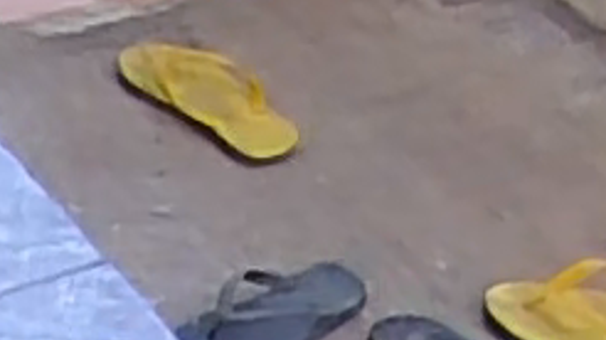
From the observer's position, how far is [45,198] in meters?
1.44

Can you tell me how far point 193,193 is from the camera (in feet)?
4.89

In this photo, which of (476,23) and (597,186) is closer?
(597,186)

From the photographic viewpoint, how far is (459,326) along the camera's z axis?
1.35 m

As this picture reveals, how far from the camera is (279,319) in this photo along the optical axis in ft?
4.37

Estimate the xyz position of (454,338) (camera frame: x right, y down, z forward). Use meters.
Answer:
(0.136, 0.151, 1.308)

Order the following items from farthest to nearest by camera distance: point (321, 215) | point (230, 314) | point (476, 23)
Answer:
point (476, 23)
point (321, 215)
point (230, 314)

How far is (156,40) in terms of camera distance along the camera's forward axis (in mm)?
1699

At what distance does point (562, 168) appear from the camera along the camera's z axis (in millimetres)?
1621

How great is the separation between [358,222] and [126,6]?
527 mm

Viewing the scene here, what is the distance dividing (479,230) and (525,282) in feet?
0.40

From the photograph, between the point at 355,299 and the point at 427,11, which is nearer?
the point at 355,299

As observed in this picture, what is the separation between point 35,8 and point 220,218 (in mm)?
497

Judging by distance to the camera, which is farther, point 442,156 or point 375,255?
point 442,156

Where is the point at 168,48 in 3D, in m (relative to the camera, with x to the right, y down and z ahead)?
(-0.155, -0.141, 1.674)

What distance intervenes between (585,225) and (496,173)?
11.5 centimetres

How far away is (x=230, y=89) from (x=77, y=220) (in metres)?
0.30

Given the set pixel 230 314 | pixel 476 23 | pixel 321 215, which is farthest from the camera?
pixel 476 23

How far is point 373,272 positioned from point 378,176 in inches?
5.80

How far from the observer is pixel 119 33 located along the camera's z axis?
1.73 m

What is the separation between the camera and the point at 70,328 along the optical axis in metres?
1.26

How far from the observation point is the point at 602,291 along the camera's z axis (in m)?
1.40

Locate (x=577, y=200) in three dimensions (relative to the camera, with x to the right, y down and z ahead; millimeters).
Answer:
(297, 33, 1572)
